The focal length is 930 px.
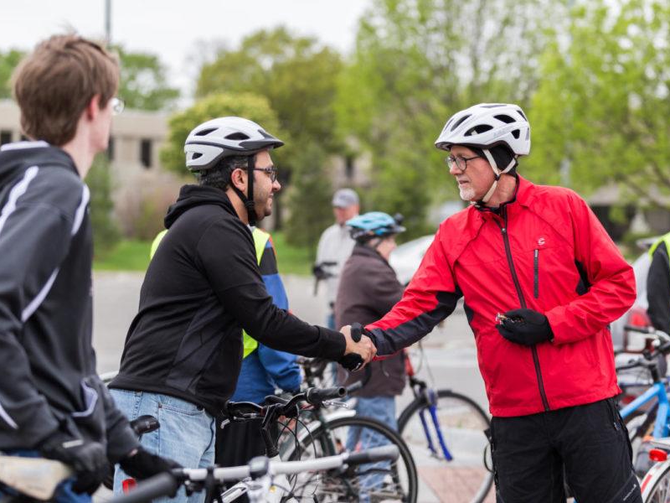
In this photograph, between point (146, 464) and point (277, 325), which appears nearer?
point (146, 464)

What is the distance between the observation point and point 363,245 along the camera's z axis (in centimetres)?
614

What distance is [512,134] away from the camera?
12.5ft

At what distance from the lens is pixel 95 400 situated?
244 cm

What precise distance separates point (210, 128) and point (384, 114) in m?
29.9

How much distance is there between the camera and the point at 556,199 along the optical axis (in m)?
3.62

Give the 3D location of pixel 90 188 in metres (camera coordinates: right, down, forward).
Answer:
(-7.24, -1.87, 27.45)

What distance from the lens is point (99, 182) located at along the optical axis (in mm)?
27879

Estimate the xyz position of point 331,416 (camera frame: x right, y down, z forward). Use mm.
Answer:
(-21, 910, 5141)

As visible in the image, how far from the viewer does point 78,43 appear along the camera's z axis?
242 cm

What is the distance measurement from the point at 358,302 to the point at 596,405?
101 inches

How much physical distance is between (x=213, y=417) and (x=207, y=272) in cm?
55

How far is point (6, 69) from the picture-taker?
68.0 metres

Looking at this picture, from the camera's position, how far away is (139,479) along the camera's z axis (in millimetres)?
2693

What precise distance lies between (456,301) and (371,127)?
30.6 meters

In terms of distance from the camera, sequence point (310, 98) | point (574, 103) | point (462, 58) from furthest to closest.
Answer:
point (310, 98) → point (462, 58) → point (574, 103)

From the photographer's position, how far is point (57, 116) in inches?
93.9

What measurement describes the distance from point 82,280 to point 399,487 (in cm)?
323

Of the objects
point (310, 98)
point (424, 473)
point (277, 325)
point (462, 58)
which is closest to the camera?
point (277, 325)

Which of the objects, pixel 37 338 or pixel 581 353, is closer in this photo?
pixel 37 338

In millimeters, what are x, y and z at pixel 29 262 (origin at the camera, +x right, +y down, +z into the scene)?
(-730, 27, 2212)

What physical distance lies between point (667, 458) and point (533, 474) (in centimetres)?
98

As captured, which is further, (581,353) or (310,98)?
(310,98)
